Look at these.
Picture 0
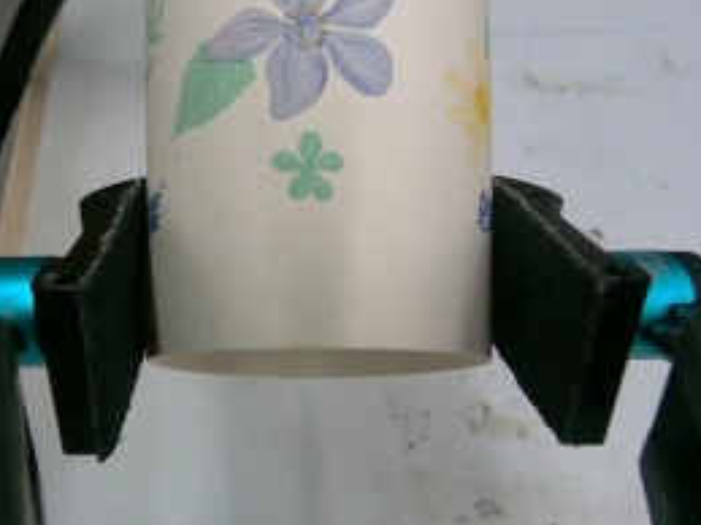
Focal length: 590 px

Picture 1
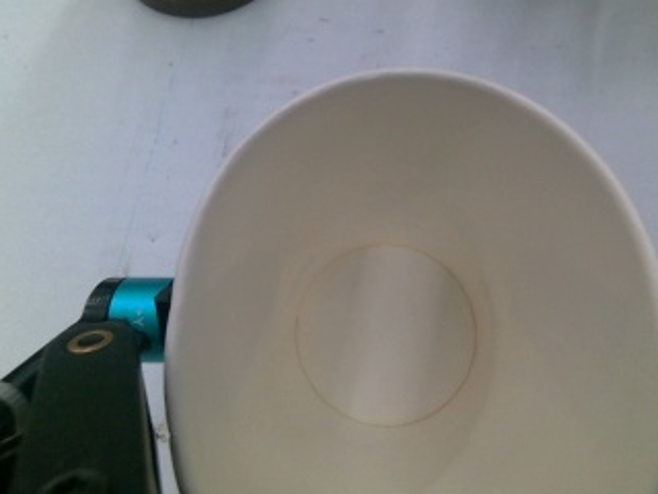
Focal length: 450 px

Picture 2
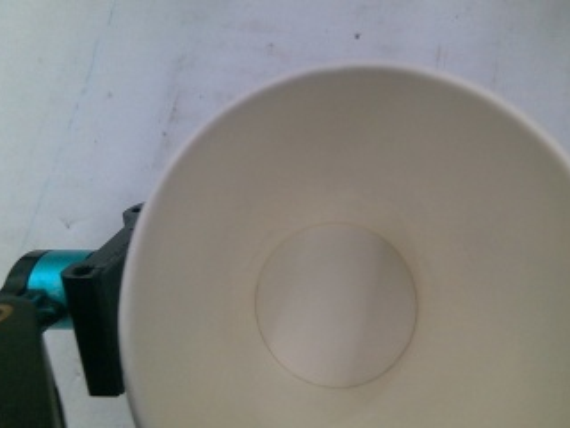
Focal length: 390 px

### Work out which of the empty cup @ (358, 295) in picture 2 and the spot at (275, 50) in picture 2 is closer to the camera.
The empty cup @ (358, 295) in picture 2 is nearer the lens.

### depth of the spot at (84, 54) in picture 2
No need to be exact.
161 mm from the camera.

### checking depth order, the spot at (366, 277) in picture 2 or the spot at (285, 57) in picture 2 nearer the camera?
It looks like the spot at (366, 277) in picture 2 is nearer.

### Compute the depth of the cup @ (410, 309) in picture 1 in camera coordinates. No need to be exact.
Depth: 117 mm.

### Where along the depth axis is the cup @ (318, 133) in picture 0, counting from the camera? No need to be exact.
It's roughly 71 mm from the lens.

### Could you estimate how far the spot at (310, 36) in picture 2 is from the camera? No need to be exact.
157 mm or so.

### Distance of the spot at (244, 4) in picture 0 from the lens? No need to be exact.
Maybe 72 mm.

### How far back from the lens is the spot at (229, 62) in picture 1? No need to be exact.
I'd estimate 247 mm.

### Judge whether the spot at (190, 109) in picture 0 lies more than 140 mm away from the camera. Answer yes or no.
no

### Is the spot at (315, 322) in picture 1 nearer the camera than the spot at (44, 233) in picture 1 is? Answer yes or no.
yes

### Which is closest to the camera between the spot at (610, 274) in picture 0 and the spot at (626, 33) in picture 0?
Going with the spot at (610, 274) in picture 0.

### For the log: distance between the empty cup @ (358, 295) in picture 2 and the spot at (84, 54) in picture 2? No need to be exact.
roughly 146 mm

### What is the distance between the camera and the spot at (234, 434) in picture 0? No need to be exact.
It's roughly 201 mm from the lens.

